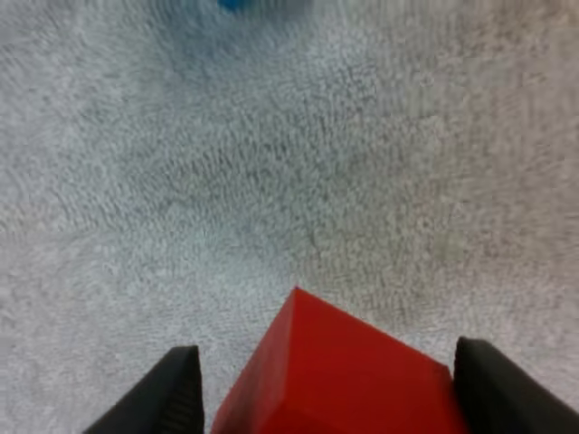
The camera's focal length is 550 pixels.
Point x=61, y=329 is less than 9.6 cm from camera, true? (Y/N)
N
depth of point x=353, y=284
Measure in centimeters.
18.0 cm
How far back from the lens is point x=87, y=26, in centimeters?
16.2 cm
camera to point x=42, y=217 distance pls
Measure in centimeters.
18.0 cm
How far is point x=553, y=99 from me, looking through this camera, in centimeters?
16.0 cm
If I drew a straight line from point x=42, y=217 to point x=137, y=279, how long would it be, in centimeters?
3.6 cm
what depth is point x=137, y=279 at
Measure in centimeters.
18.4 cm
